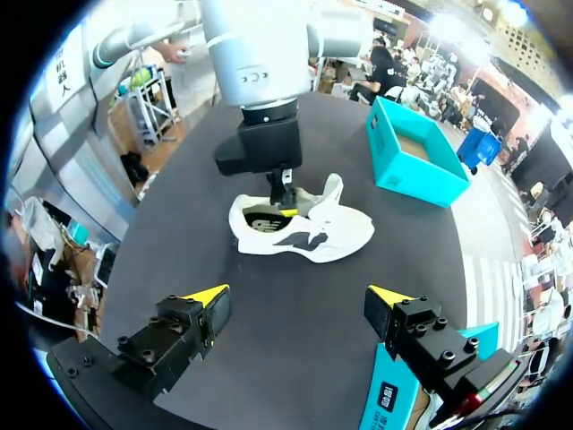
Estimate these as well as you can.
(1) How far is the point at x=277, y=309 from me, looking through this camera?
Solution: That's 323 millimeters.
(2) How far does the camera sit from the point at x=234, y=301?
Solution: It's roughly 318 millimeters from the lens.
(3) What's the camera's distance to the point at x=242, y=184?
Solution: Close to 450 millimeters.
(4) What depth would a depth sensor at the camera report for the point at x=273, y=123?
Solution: Looks like 172 millimeters.
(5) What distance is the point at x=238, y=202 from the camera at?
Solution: 307 millimeters from the camera.
